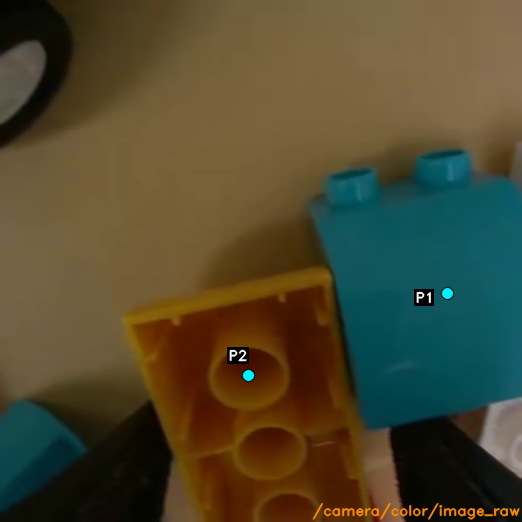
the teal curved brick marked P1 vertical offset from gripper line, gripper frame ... 0.041 m up
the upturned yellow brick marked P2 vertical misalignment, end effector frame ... 0.024 m up
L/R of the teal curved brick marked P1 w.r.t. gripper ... Right
